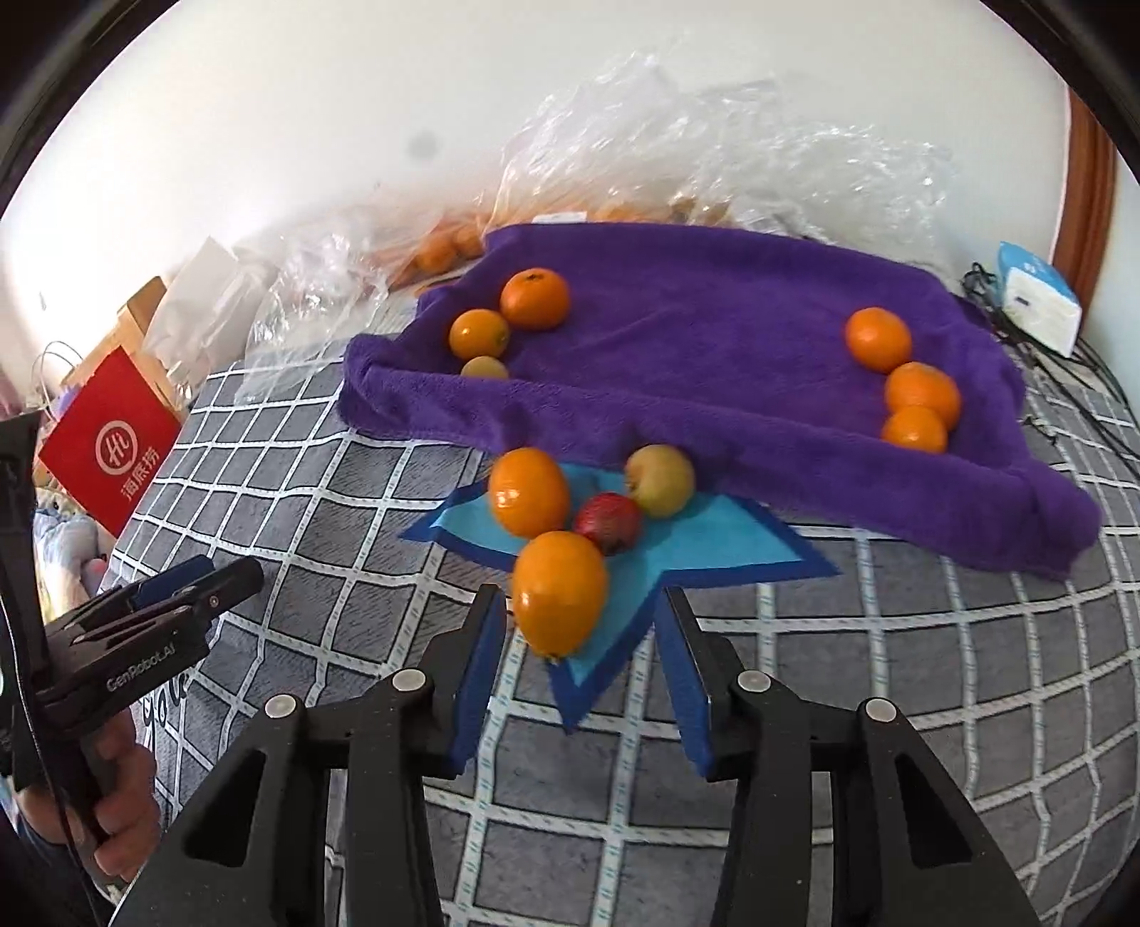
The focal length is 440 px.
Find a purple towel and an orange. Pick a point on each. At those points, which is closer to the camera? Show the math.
Purple towel: pixel (702, 342), depth ≈ 22.9 cm
Orange: pixel (560, 584), depth ≈ 13.2 cm
Comparison: 13.2 < 22.9
Closer to the camera: orange
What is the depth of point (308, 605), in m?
0.162
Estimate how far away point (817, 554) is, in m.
0.148
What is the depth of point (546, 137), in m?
0.309
